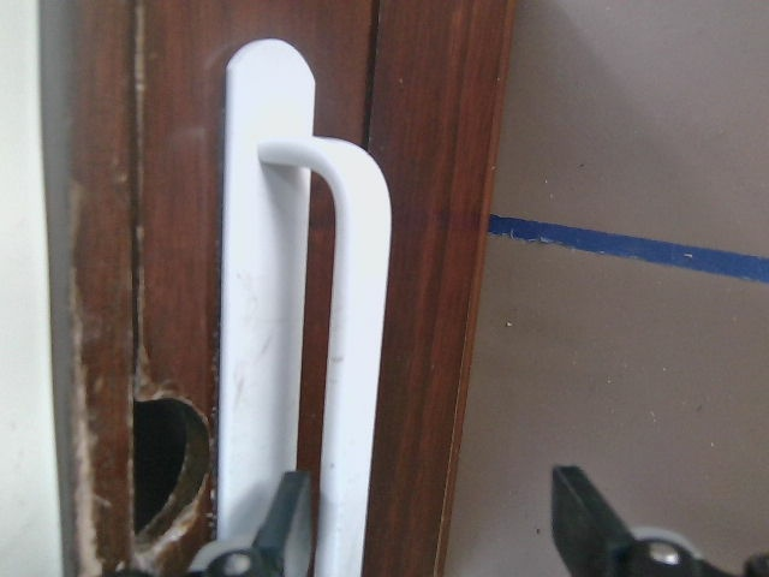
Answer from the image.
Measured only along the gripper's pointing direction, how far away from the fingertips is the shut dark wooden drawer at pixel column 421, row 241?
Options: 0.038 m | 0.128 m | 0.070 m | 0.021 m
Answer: 0.070 m
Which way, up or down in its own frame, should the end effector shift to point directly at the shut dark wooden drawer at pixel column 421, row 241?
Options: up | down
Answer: up
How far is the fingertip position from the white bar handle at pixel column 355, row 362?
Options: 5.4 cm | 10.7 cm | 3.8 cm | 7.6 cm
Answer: 5.4 cm
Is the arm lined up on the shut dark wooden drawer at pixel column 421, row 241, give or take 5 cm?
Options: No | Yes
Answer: No
